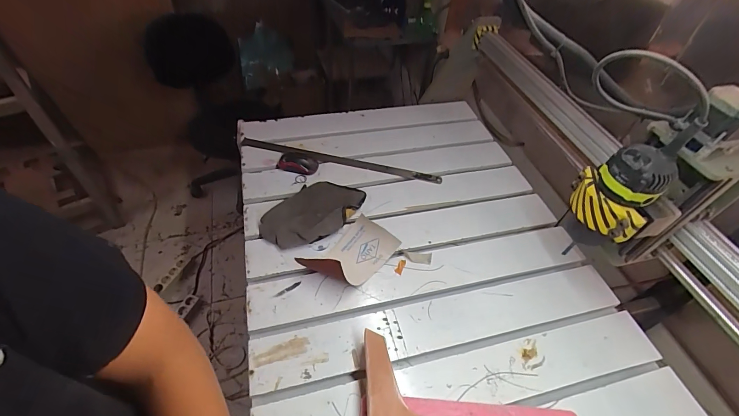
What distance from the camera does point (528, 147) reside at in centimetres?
110.4

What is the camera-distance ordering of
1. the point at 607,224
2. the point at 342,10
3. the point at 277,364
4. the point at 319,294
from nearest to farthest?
the point at 607,224 → the point at 277,364 → the point at 319,294 → the point at 342,10

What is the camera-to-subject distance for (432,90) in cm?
108.3

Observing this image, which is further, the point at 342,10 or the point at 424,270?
the point at 342,10

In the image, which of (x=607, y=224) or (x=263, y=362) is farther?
(x=263, y=362)

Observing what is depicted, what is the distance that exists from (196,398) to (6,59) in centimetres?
156.0

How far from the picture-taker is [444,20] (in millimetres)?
1401

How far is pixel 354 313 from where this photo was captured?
2.051 ft

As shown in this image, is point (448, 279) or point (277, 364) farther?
point (448, 279)

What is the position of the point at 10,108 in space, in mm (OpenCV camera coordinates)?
(-1346, -372, 1292)

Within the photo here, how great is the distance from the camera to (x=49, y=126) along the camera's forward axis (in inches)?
52.30

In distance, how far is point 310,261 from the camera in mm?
630

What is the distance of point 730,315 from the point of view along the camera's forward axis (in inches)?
20.22

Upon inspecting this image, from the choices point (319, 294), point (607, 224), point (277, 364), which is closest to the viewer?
point (607, 224)

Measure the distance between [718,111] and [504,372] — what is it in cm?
46.2

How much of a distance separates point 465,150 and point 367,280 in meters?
0.477

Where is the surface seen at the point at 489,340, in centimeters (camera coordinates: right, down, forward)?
(21.2, 23.3, 60.9)

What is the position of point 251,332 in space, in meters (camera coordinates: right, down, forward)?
(-0.203, 0.215, 0.596)

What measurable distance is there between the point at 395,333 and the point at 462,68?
0.801 metres

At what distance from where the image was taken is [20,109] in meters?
1.285

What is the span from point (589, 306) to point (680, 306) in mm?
184

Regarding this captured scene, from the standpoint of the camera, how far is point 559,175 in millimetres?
1130

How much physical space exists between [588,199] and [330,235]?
1.526ft
